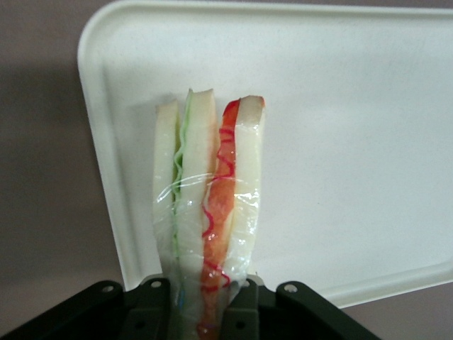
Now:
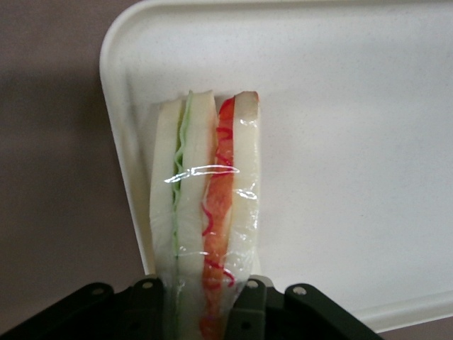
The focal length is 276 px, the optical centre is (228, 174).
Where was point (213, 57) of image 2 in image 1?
[184, 54]
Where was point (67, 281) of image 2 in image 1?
[41, 261]
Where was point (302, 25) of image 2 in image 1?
[265, 29]
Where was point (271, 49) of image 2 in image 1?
[237, 49]
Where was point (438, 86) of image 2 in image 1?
[383, 90]
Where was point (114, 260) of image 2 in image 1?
[88, 242]
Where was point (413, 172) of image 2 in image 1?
[363, 165]
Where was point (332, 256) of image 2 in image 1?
[292, 240]
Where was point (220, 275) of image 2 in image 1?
moved
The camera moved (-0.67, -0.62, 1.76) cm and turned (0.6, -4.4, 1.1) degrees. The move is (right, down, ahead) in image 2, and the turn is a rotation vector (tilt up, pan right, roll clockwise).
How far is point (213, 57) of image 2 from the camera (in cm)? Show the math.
In image 1: (184, 54)
Lens distortion: small
With the camera's turn undone = (184, 54) rotated by (-0.6, 4.4, -1.1) degrees = (203, 59)
Parallax in x = 203 - 213 = -10 px
Pixels from centre = 203 - 228 = -25 px
Depth = (focal length * move right - pixels from centre * move ahead) / parallax = (276 * (-0.67) - (-25) * 1.76) / (-10) = (-184.92 - (-44)) / (-10) = -140.92 / (-10) = 14.1 cm
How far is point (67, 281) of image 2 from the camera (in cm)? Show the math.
In image 1: (41, 261)
Lens distortion: small
With the camera's turn undone = (41, 261) rotated by (-0.6, 4.4, -1.1) degrees = (72, 263)
Parallax in y = 263 - 281 = -18 px
Pixels from centre = 263 - 174 = 89 px
Depth = (focal length * move down - pixels from centre * move ahead) / parallax = (276 * (-0.62) - 89 * 1.76) / (-18) = (-171.12 - 156.64) / (-18) = -327.76 / (-18) = 18.2 cm
